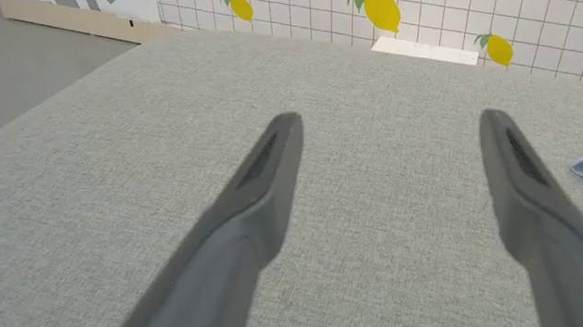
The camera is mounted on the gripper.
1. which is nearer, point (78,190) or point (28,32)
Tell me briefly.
Point (78,190) is closer to the camera.
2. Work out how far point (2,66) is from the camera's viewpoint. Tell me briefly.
Around 1213 millimetres.
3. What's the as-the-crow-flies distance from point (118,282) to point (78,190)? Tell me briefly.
I'd say 86 millimetres.
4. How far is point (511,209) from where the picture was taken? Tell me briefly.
84 millimetres, roughly.
